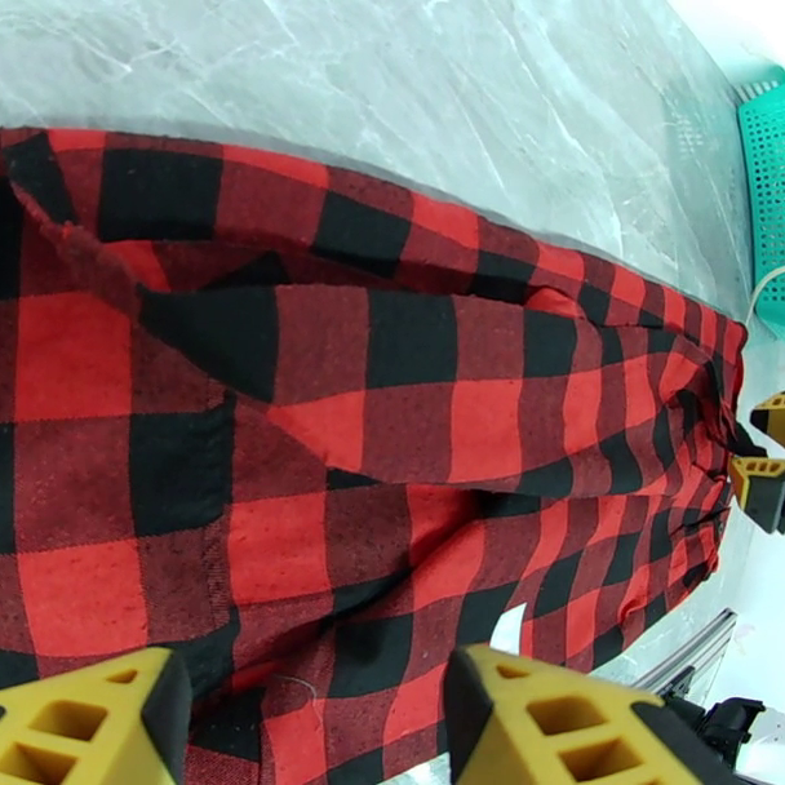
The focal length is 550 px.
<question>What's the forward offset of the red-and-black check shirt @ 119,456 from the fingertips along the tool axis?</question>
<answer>0.075m</answer>
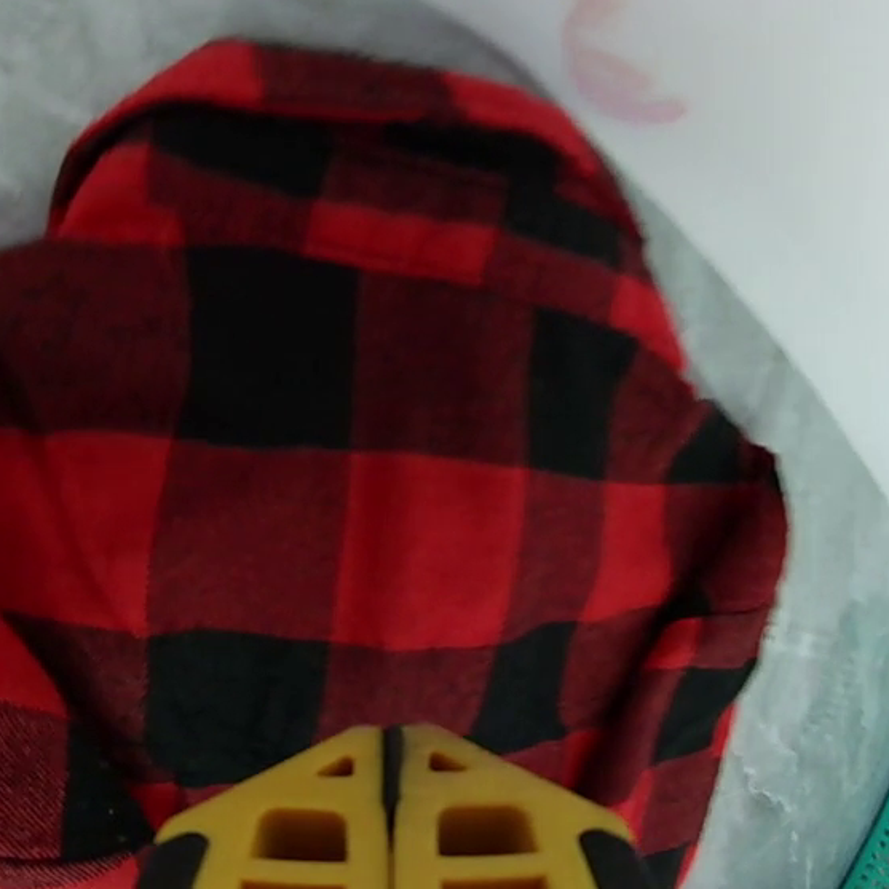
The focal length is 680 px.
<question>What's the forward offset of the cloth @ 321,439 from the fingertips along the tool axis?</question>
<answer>0.062m</answer>
